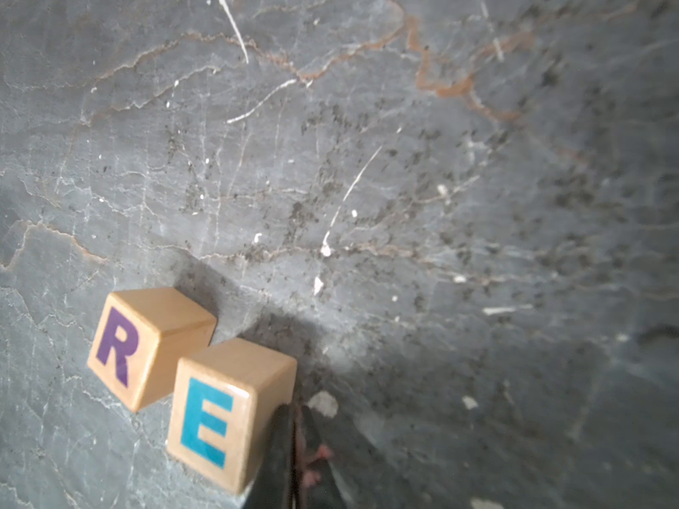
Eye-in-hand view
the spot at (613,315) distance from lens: 8.2 cm.
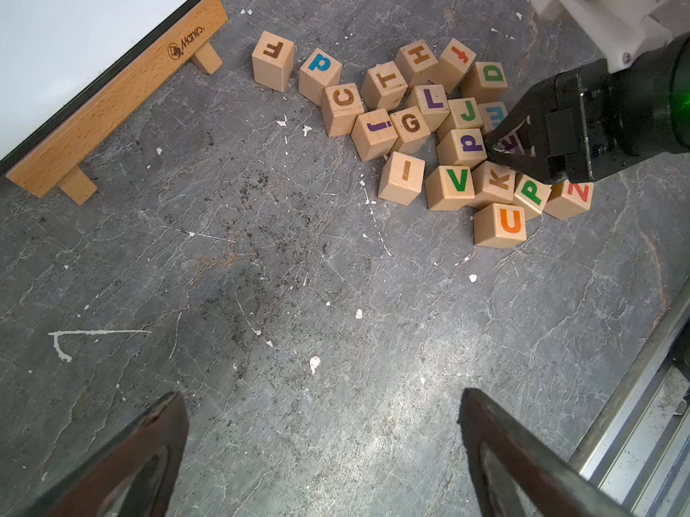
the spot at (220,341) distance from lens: 22.1 cm.
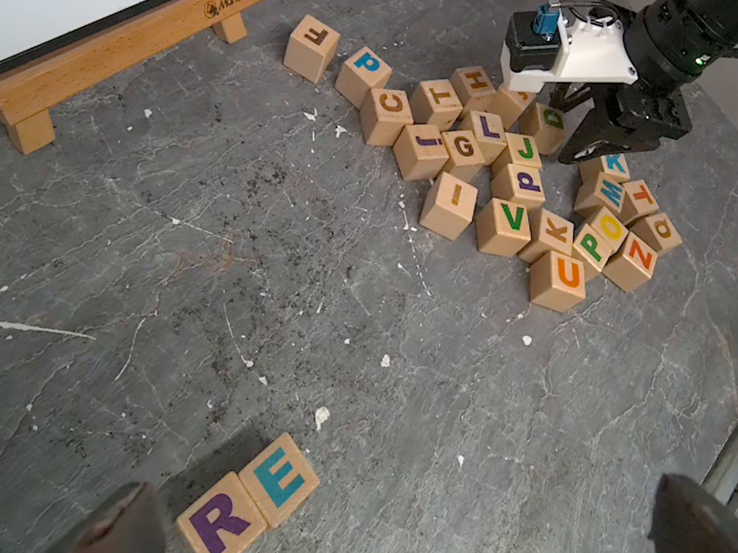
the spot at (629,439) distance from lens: 38.5 cm.
